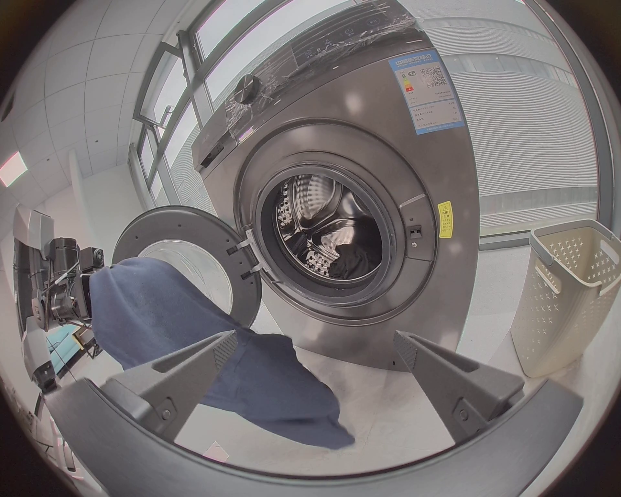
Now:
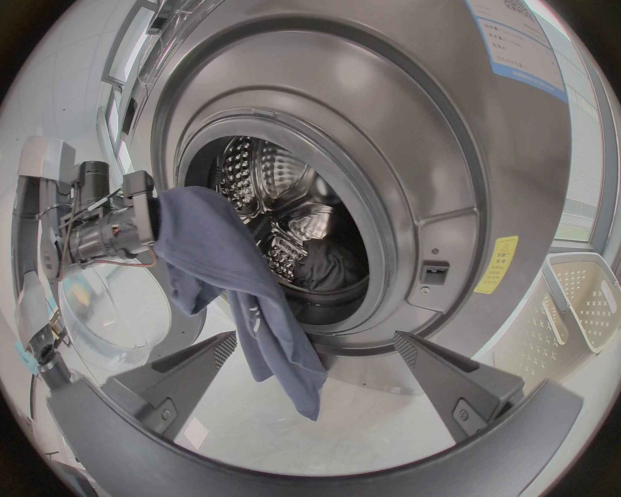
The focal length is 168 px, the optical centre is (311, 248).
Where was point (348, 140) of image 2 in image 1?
[361, 174]
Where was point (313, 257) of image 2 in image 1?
[344, 256]
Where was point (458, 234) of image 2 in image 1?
[420, 208]
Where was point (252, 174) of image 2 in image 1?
[290, 201]
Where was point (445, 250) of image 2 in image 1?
[416, 218]
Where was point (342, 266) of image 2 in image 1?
[366, 259]
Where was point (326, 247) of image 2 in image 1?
[353, 247]
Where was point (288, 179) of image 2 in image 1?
[317, 203]
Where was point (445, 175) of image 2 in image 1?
[405, 182]
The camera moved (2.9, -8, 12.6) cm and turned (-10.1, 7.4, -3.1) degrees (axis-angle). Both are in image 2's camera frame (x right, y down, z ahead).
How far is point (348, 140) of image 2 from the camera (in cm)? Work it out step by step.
Same point in image 1: (361, 174)
Lens distortion: too large to triangulate
Depth by eye ≈ 9.6 cm
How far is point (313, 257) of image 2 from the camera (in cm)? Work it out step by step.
Same point in image 1: (344, 256)
Lens distortion: small
Without the rotation = (344, 256) rotated by (10.1, -7.4, 3.1) degrees = (322, 228)
Shift in y = 228 - 257 = -29 px
Pixels from centre = 228 - 248 = -20 px
Depth = (focal length × move down - pixels from centre × move ahead) / shift = (168 × (-8) - (-20) × 12.6) / (-29) = (-1344 - (-252)) / (-29) = -1092 / (-29) = 37.7 cm
